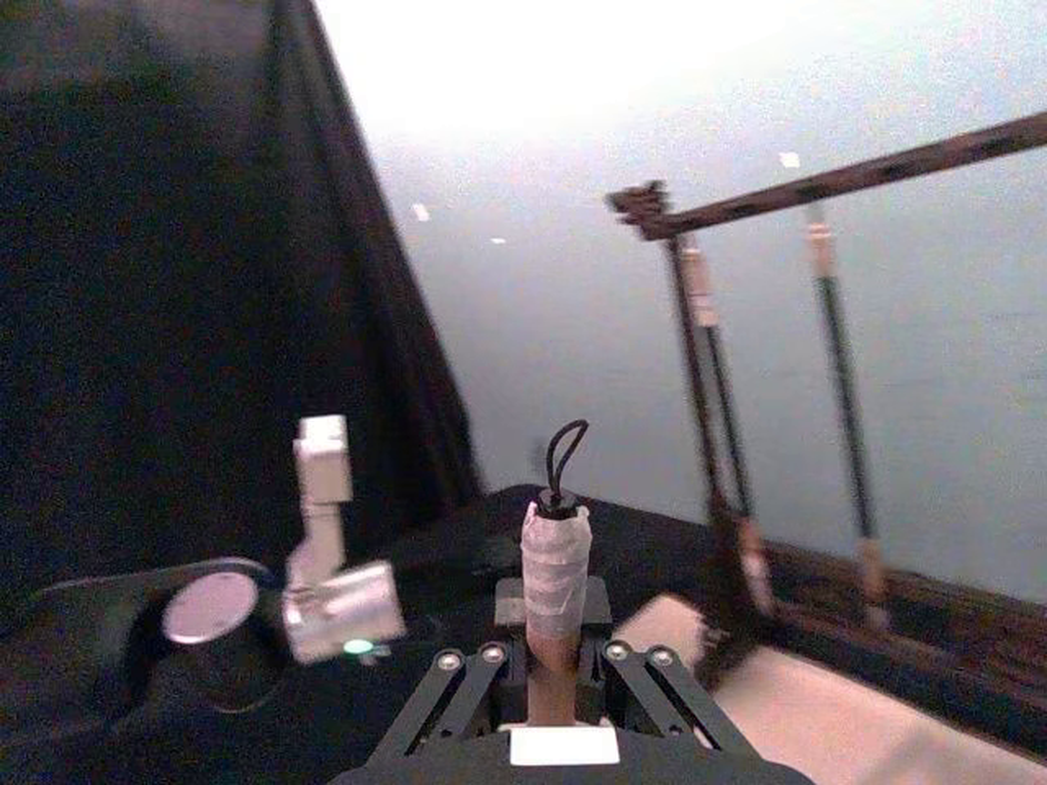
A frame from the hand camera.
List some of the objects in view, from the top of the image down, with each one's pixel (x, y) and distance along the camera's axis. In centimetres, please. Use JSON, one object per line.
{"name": "black rod", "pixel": [1018, 128], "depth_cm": 26.7}
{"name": "black rod", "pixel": [820, 239], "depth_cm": 34.0}
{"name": "black curtain", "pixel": [203, 257], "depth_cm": 93.4}
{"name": "black rod", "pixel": [754, 566], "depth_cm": 44.9}
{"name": "brown metal rack", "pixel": [966, 654], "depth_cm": 36.0}

